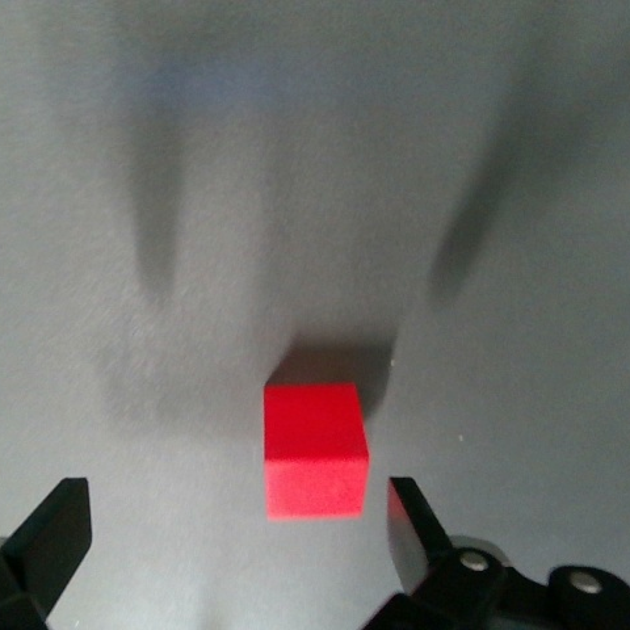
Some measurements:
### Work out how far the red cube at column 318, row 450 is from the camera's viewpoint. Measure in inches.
6.7

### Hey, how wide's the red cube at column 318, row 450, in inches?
1.4

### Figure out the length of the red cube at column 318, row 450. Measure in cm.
4.9

